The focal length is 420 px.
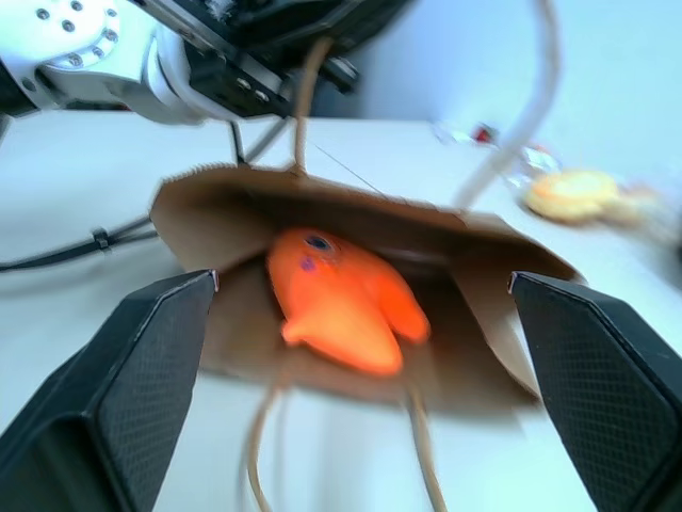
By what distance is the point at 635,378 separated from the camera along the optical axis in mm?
60

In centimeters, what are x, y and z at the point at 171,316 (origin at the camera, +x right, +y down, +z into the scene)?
(-3.0, 1.1, 7.5)

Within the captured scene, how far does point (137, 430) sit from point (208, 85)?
0.157 metres

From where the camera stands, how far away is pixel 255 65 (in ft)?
0.562

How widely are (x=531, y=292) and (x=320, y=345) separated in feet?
0.487

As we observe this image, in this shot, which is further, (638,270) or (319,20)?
(638,270)

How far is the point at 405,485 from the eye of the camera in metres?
0.195

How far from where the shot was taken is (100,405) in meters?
0.055

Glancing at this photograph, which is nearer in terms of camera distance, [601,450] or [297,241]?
[601,450]

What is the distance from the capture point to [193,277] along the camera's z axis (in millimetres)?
92

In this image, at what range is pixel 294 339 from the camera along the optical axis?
230 millimetres

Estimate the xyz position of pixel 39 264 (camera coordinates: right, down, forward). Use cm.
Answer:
(-20.0, 0.7, 28.1)

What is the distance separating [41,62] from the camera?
0.673ft

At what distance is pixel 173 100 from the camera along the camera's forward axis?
21.4 cm

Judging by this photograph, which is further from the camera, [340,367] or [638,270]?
[638,270]

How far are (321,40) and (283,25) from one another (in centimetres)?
1.5

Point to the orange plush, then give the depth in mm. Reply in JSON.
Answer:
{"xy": [341, 302], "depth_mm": 238}
